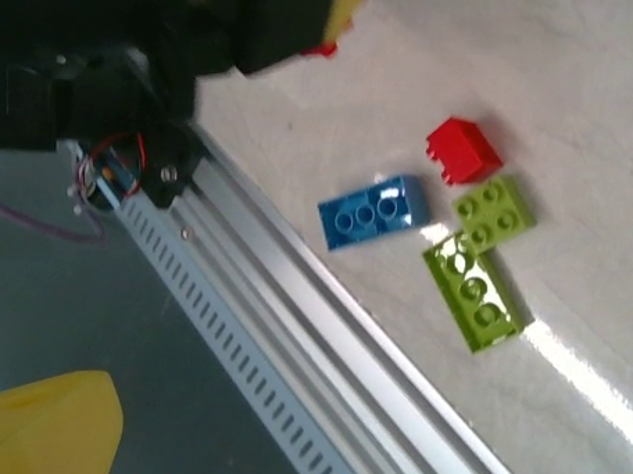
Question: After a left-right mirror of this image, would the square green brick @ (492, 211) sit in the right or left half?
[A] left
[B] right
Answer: A

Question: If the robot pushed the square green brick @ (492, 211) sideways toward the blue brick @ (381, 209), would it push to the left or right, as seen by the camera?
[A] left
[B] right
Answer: A

